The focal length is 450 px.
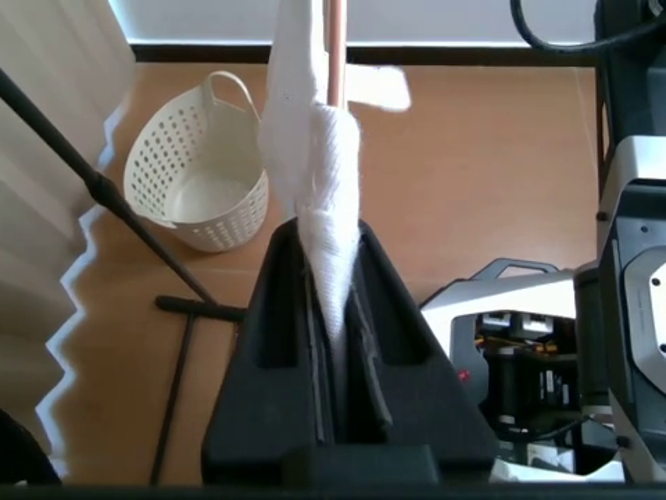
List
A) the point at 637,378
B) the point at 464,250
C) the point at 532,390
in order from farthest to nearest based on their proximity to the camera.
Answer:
the point at 464,250
the point at 532,390
the point at 637,378

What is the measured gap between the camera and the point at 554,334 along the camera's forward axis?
1112 millimetres

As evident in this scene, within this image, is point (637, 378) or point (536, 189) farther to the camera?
point (536, 189)

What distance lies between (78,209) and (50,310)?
319 mm

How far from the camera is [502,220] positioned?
57.17 inches

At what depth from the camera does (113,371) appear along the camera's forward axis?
4.390 feet

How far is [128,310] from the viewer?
1407 millimetres

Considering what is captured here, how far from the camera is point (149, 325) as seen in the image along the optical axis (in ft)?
4.550

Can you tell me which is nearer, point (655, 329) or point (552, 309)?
point (655, 329)

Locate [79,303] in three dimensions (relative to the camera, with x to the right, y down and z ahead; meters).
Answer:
(-0.836, 0.176, 1.408)

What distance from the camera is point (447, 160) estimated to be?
1.536 m

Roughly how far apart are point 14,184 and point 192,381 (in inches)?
28.46

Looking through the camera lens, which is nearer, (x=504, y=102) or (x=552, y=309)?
(x=552, y=309)

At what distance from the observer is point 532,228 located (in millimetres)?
1439

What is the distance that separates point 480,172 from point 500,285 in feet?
1.715

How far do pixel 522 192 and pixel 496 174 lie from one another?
9.8cm

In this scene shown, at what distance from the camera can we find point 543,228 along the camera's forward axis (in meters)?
1.438

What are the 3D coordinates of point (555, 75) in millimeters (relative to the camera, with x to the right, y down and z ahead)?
(763, -603, 1632)

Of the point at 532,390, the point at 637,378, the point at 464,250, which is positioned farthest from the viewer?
the point at 464,250

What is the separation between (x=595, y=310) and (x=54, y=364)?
139.7 centimetres

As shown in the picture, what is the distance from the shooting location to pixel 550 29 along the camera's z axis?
152.8 cm

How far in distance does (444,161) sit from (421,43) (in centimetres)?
44.4

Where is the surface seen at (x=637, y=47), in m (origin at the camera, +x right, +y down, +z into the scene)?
(0.325, -0.218, 0.516)
